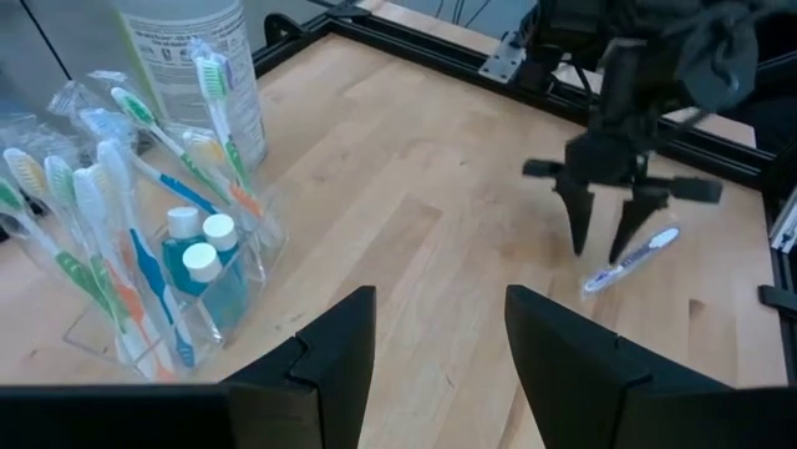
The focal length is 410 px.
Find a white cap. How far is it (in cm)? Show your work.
Pixel: (201, 256)
Edges: (193, 244), (211, 280)
Apparent size = sqrt((211 - 193)^2 + (280 - 244)^2) = 40 px
Physical size: about 2.9 cm
Distance = focal length * physical size / apparent size = 410 * 2.9 / 40 = 29.7 cm
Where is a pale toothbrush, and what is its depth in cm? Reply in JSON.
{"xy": [133, 107], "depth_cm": 28.3}
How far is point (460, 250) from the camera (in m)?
0.440
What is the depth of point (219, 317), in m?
0.328
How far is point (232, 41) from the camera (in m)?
0.366
